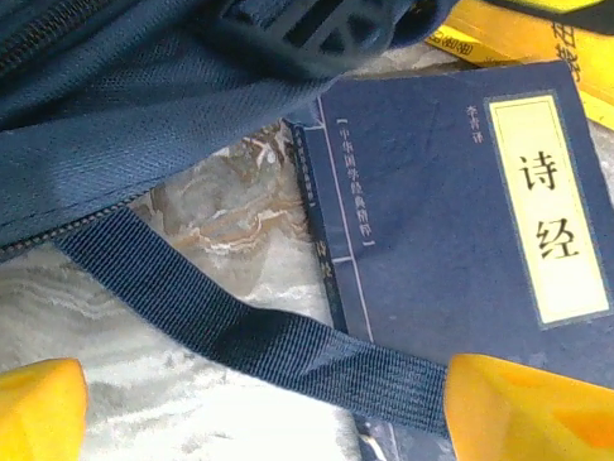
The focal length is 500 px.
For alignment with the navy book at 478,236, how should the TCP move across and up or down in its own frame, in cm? right by 8.7 and down by 2.6
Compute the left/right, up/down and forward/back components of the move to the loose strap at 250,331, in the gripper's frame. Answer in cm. left by 0.2, down by 3.8 and forward by 5.8
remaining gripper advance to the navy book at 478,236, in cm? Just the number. 9.9
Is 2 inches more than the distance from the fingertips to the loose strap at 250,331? No
